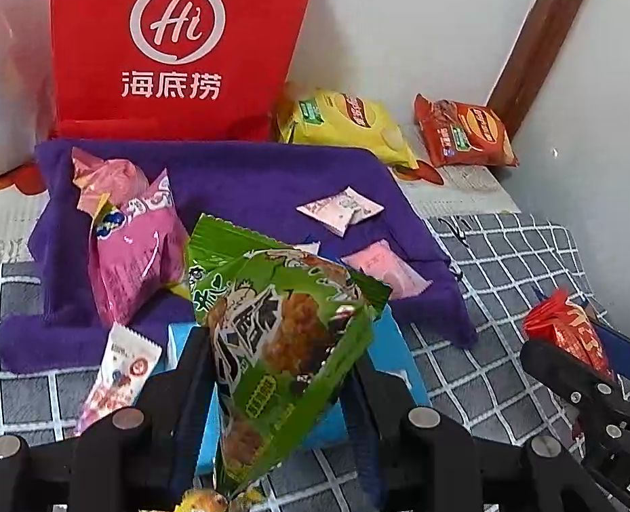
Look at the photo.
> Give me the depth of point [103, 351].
roughly 23.7 cm
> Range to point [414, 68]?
roughly 58.2 cm
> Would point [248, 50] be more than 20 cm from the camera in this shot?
yes
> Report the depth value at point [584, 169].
roughly 57.1 cm
